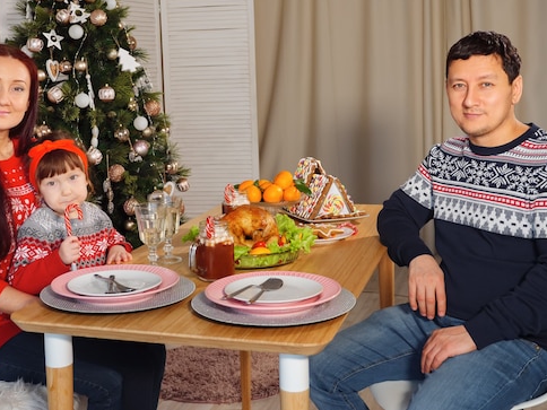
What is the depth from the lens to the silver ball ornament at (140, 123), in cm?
350.8
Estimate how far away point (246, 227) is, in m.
1.883
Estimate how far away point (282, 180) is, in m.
2.547
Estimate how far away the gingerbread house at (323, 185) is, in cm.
227.9
